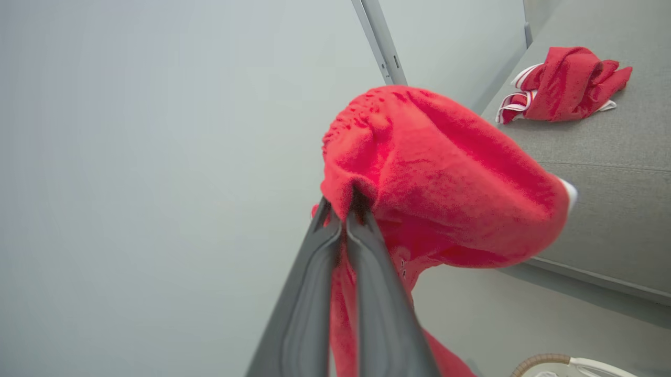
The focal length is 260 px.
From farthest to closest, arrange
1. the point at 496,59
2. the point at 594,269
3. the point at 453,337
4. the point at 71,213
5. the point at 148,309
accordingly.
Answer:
the point at 496,59
the point at 453,337
the point at 594,269
the point at 148,309
the point at 71,213

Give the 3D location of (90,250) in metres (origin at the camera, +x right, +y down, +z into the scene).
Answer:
(-0.342, 0.097, 0.334)

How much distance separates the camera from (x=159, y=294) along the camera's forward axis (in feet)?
1.28

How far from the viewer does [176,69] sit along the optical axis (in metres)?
0.37

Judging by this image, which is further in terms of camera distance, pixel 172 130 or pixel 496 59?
pixel 496 59

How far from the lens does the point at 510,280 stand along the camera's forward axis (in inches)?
24.43

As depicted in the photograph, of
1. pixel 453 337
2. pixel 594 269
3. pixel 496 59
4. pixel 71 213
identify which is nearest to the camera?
pixel 71 213

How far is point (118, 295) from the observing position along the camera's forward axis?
35.8 centimetres

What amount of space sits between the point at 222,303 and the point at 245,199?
194 mm

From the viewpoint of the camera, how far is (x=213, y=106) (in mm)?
407

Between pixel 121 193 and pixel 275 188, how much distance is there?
0.23m

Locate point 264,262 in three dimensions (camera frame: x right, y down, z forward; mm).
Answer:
(-142, 159, 492)

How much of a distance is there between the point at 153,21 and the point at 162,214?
0.916 feet

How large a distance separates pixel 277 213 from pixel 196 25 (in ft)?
1.11

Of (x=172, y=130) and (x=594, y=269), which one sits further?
(x=594, y=269)

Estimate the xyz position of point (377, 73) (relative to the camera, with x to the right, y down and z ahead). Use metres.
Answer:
(0.094, -0.254, 0.607)

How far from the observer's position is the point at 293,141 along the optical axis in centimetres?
49.9

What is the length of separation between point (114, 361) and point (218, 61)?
49.1 centimetres

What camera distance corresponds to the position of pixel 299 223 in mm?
528

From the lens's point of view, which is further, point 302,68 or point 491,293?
point 491,293

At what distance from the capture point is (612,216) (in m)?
0.36

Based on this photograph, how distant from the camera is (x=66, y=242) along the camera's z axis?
0.32 m

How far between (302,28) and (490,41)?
74.4cm
